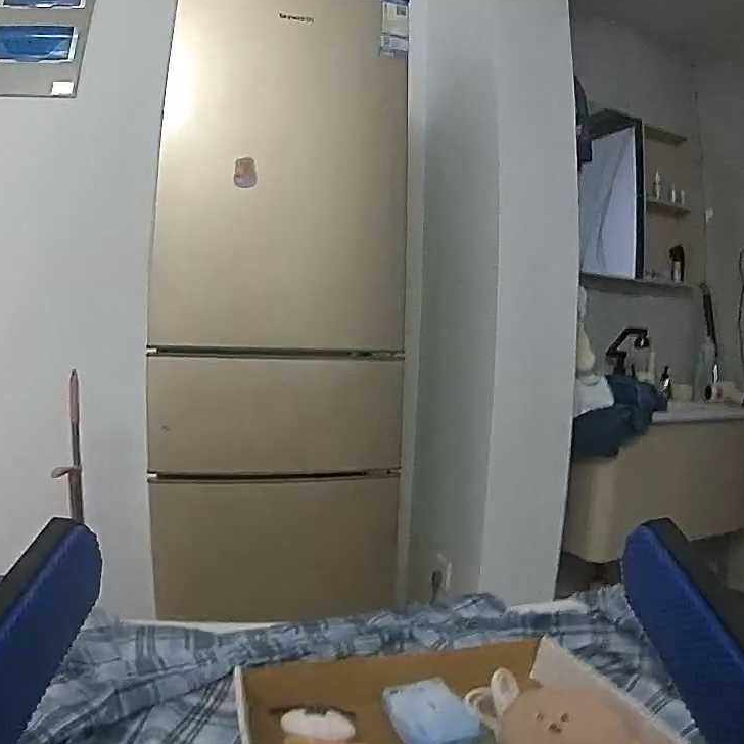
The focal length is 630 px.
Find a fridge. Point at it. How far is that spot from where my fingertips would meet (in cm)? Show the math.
Where the fingertips would meet: at (362, 503), depth ≈ 13.1 cm
Fridge: at (275, 275), depth ≈ 123.7 cm
Ahead = object depth - fingertip depth = 123.7 - 13.1 = 110.6 cm
Right of the fingertips ≈ -17.6 cm
Down from the fingertips ≈ -16.3 cm
Total distance = √(ahead² + right² + down²) = √(110.6² + (-17.6)² + (-16.3)²) = 113.2 cm
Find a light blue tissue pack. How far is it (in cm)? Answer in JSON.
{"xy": [428, 717], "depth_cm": 35.2}
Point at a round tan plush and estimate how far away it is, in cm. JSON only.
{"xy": [565, 737], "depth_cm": 29.5}
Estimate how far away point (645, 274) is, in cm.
214.7
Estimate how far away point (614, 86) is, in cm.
212.0
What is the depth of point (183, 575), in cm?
118.5
